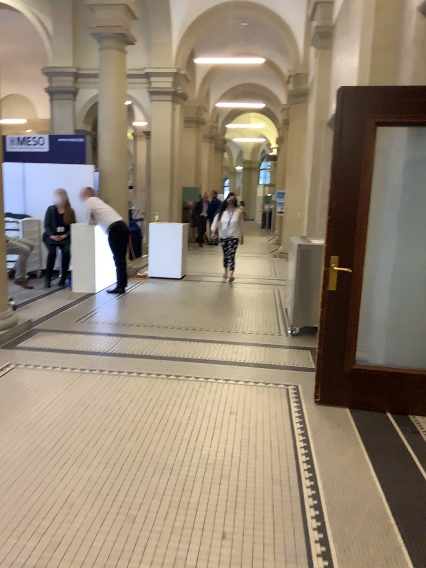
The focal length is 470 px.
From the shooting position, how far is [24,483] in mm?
2371

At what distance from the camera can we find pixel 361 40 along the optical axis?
3.98 m

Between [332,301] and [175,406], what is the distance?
51.4 inches

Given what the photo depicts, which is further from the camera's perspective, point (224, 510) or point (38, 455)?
point (38, 455)

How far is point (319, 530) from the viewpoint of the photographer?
6.83 ft

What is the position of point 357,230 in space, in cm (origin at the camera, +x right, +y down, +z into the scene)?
(97, -32, 316)

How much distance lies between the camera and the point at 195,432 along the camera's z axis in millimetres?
2939

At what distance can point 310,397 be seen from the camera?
351cm

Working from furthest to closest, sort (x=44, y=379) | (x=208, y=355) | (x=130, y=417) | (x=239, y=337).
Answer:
(x=239, y=337), (x=208, y=355), (x=44, y=379), (x=130, y=417)

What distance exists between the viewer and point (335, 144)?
3.13 metres

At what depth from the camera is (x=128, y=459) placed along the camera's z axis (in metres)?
2.61

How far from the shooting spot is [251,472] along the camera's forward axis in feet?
8.25

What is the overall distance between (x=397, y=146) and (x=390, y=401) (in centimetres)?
189

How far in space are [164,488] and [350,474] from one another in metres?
0.99

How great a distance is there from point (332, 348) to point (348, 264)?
0.59m

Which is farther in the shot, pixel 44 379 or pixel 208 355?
pixel 208 355

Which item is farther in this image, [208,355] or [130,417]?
[208,355]

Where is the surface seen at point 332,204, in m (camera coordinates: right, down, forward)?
(0.81, -0.49, 3.15)

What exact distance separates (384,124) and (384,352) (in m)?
1.64

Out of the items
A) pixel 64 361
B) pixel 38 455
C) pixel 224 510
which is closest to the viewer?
pixel 224 510

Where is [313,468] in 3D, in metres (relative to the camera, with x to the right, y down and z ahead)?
(0.55, 1.03, 2.56)

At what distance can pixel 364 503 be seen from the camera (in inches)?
89.5

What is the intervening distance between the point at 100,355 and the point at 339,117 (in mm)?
2849
